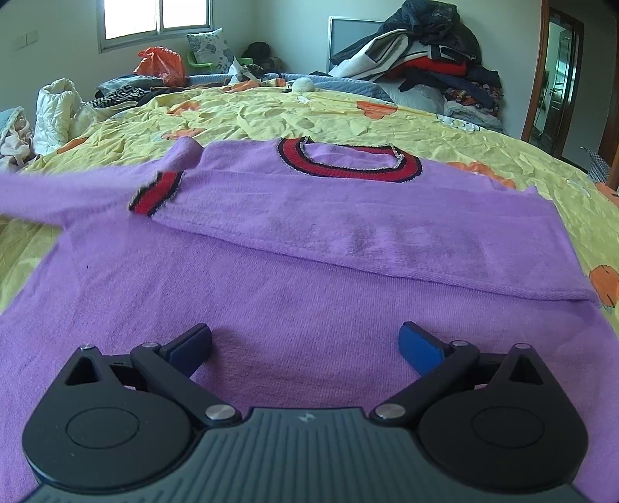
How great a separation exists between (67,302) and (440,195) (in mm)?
330

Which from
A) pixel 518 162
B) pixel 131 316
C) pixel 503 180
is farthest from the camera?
pixel 518 162

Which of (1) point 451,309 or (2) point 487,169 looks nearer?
(1) point 451,309

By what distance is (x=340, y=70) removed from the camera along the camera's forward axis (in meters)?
1.740

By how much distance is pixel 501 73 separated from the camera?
1.431 metres

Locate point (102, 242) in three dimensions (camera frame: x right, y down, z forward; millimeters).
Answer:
(-170, -16, 198)

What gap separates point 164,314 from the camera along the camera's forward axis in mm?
150

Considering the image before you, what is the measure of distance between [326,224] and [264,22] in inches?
123.11

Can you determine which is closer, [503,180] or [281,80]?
[503,180]

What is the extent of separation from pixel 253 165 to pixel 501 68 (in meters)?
2.262

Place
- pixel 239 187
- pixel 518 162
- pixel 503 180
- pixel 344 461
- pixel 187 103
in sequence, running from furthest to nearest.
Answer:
pixel 187 103
pixel 518 162
pixel 503 180
pixel 239 187
pixel 344 461

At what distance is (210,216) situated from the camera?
223 millimetres

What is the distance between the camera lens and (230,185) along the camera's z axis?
25.9 cm

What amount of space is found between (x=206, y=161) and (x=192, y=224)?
12.3cm

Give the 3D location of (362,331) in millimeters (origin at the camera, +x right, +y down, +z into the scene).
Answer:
(29, 36, 146)

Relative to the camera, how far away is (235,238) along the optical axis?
0.665 ft

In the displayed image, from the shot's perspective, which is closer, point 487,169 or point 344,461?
point 344,461

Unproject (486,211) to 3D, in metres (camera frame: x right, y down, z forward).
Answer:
(0.174, -0.049, 0.240)

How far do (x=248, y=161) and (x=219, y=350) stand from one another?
226mm

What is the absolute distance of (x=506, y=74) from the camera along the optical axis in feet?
4.628

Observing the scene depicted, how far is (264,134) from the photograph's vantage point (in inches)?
15.22

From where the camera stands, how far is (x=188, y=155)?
0.968 ft

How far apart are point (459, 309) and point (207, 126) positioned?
45.7cm
